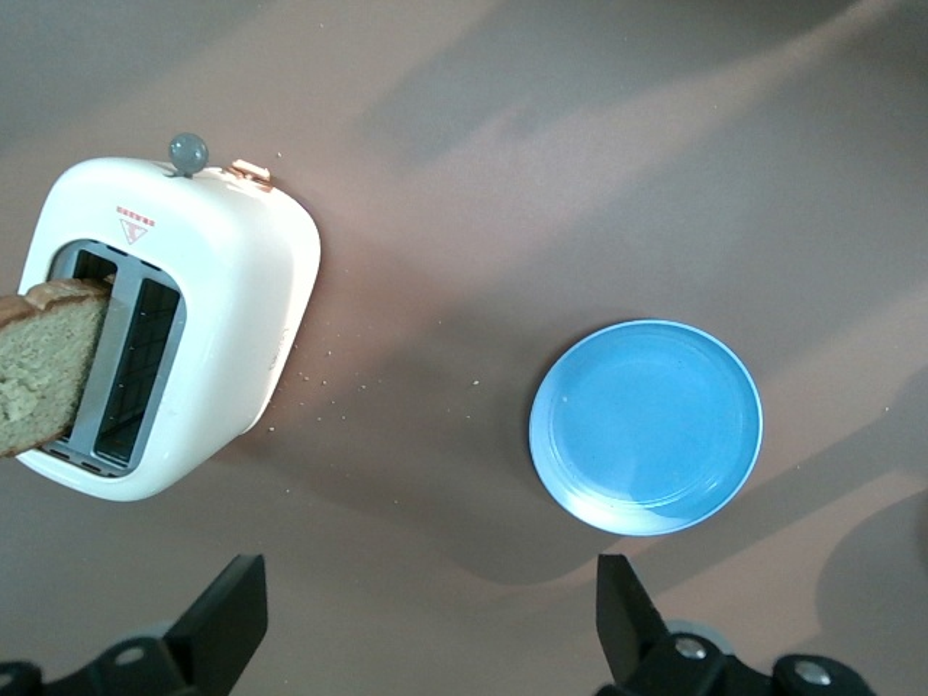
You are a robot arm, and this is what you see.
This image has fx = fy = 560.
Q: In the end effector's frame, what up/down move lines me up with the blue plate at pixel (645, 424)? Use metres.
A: 0.031 m down
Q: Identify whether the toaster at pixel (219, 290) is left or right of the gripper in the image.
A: left
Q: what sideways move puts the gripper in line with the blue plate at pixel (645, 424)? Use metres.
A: 0.169 m right
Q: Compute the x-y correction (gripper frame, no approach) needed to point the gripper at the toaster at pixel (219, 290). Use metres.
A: 0.141 m left, then 0.085 m up
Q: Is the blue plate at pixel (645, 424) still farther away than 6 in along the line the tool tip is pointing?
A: yes
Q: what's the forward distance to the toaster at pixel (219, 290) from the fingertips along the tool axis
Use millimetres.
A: 182 mm
